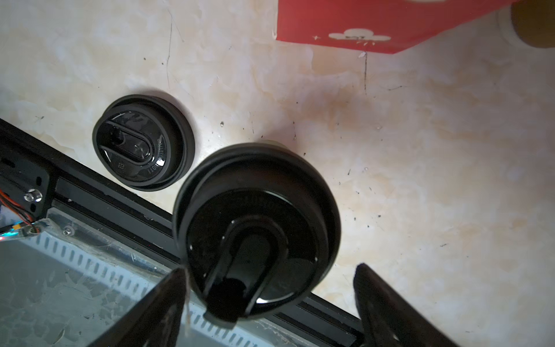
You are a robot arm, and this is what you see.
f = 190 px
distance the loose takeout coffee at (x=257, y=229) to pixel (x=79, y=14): 25 centimetres.
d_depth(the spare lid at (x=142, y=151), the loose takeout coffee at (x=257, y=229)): 10 centimetres.
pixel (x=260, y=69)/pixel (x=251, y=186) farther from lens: Pixel (x=260, y=69).
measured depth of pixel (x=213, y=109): 20 centimetres.
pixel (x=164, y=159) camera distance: 18 centimetres.
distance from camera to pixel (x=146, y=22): 18 centimetres.
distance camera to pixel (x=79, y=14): 18 centimetres.
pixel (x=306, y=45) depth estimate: 18 centimetres.
